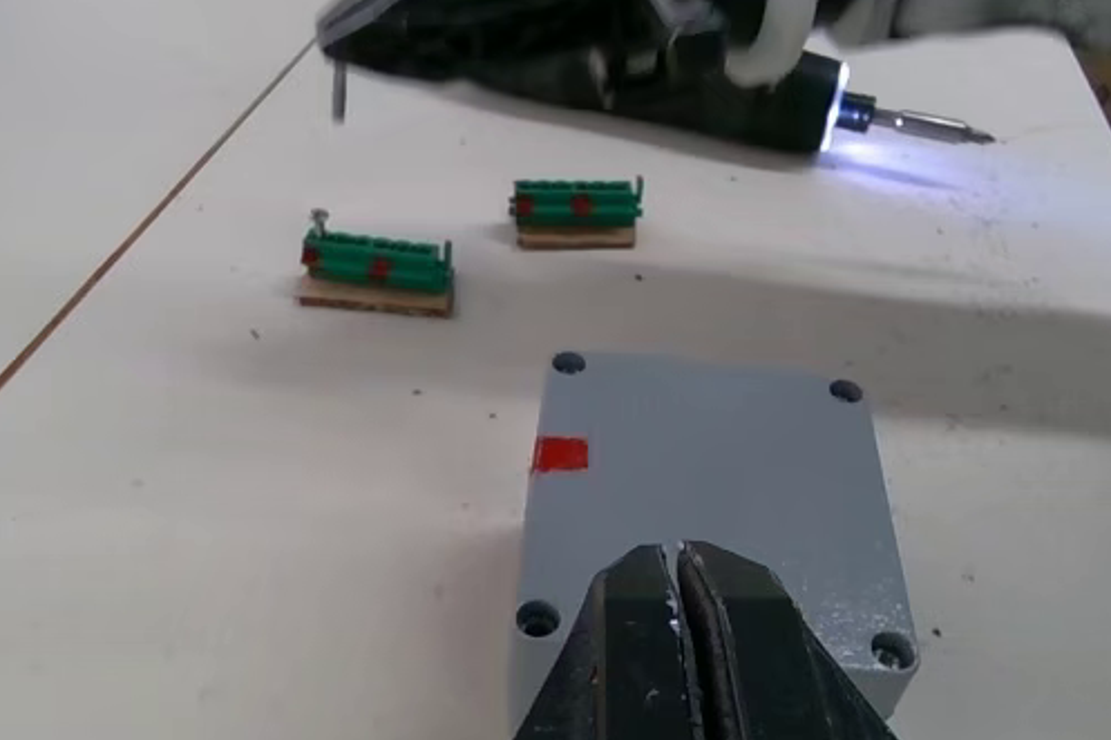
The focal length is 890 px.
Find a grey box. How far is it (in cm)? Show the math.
Position in the image: (707, 513)
Edge pixels: (521, 539), (895, 539)
Size in pixels = 895 - 521 = 374 px
Physical size ≈ 7.1 cm
Distance from the camera = focal length · physical size / size in pixels = 890 · 7.1 / 374 = 16.9 cm
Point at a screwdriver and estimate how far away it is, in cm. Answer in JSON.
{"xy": [785, 112], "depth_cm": 36.5}
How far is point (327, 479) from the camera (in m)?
0.24
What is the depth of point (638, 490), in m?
0.17
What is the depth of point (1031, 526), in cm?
25.0
